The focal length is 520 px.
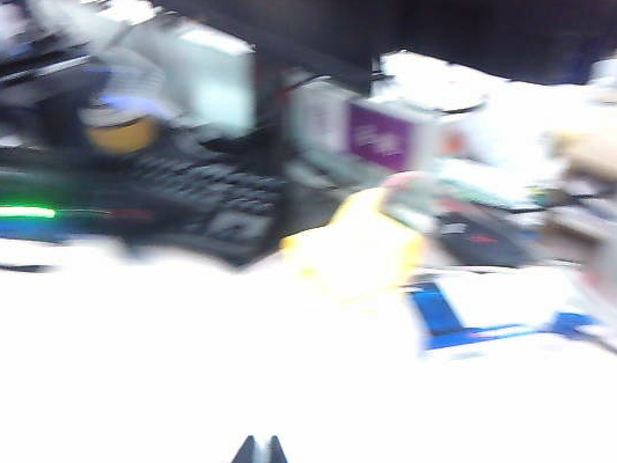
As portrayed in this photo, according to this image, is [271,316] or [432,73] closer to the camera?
[271,316]

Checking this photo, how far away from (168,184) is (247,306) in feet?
0.73

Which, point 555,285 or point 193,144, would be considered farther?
point 193,144

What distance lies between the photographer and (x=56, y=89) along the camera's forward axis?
791 mm

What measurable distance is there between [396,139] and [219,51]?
344 mm

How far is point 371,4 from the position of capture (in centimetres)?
42.2

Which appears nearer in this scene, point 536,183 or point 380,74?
point 380,74

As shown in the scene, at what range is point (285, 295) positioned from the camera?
60.5 cm

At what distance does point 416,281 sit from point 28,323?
0.43 m

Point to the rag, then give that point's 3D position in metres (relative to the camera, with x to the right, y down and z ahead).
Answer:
(357, 244), at (0.059, 0.016, 0.641)

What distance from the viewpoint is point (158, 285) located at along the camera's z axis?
2.033 ft

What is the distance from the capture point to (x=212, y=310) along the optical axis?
0.59m

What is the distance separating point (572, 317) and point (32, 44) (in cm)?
94.5

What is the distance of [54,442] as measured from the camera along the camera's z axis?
1.497ft

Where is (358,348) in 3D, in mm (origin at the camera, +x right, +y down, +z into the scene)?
(51, 121, 542)

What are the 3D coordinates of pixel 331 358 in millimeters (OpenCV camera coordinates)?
(23, 128, 532)

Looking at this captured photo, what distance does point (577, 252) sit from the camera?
0.66 m

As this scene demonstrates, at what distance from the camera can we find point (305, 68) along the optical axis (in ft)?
1.64
